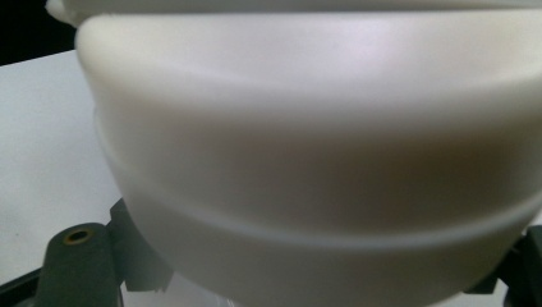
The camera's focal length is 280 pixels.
From the camera, pixel (73,87) is more distant than pixel (87,219) by 121 millimetres.
Between pixel (26,244) and pixel (51,177), the one closer to the camera is pixel (26,244).
The picture puts pixel (24,123) at a depth of 221 millimetres.
The picture puts pixel (87,187) at a depth of 169 millimetres.
